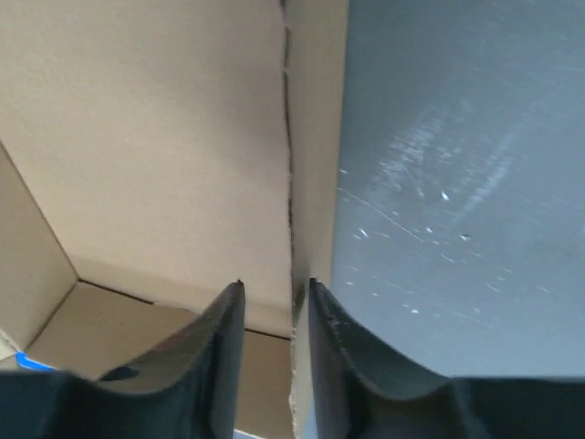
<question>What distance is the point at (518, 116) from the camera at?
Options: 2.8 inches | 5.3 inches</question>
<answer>5.3 inches</answer>
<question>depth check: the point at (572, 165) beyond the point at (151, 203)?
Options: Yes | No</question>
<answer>No</answer>
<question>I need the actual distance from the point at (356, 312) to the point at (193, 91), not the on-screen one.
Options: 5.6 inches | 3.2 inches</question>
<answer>5.6 inches</answer>
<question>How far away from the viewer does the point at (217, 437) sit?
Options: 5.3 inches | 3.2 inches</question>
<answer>3.2 inches</answer>
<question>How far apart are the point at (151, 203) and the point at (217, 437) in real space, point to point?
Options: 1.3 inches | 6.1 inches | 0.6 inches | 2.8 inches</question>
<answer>6.1 inches</answer>
